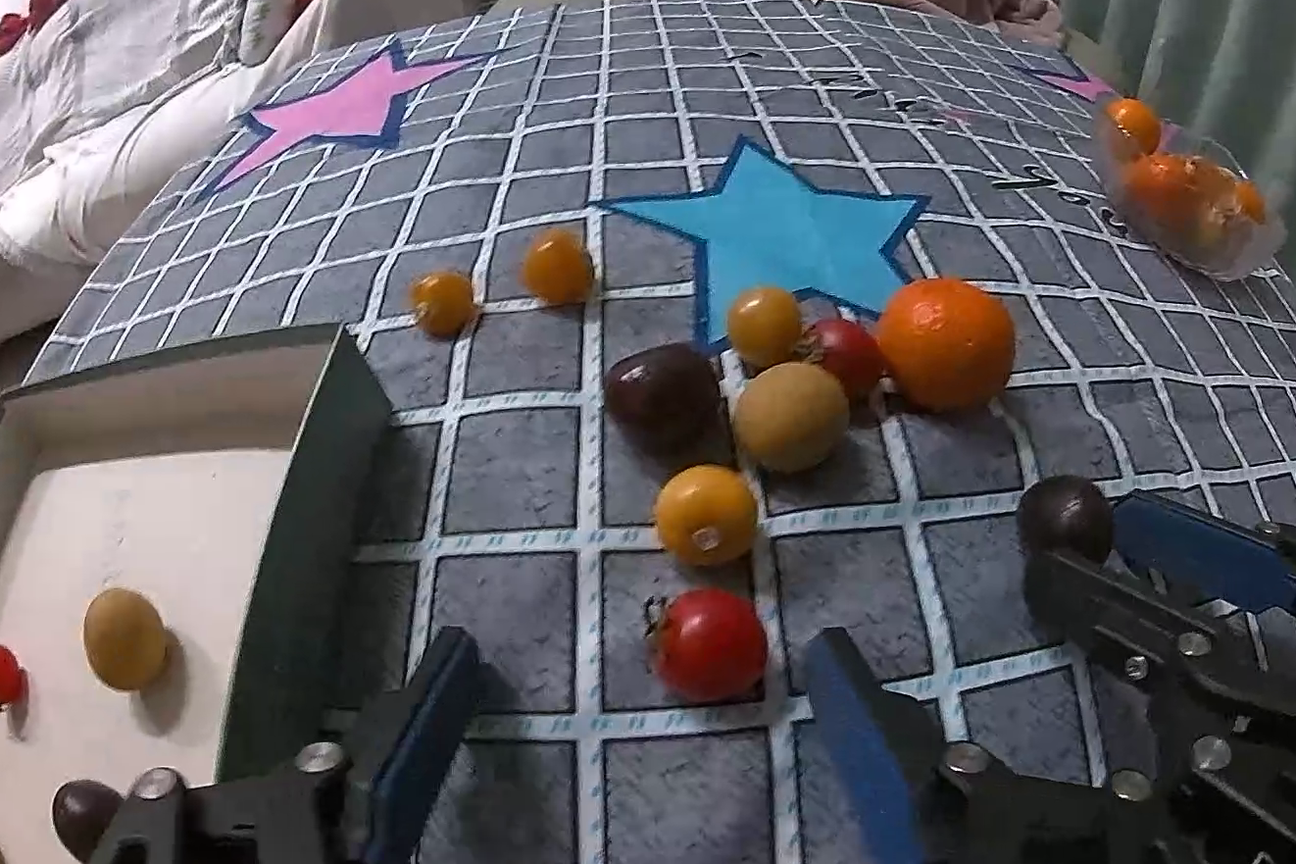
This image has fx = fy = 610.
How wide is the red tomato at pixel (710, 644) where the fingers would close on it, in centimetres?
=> About 2.2 centimetres.
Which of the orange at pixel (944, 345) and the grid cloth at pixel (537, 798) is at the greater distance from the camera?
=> The orange sits farther back.
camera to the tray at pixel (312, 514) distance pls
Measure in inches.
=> That's 4.6 inches.
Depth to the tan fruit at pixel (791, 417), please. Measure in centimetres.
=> The camera is 13.4 centimetres from the tan fruit at pixel (791, 417).
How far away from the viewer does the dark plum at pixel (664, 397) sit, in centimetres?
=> 14.0 centimetres or so.
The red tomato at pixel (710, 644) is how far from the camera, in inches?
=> Approximately 4.3 inches.
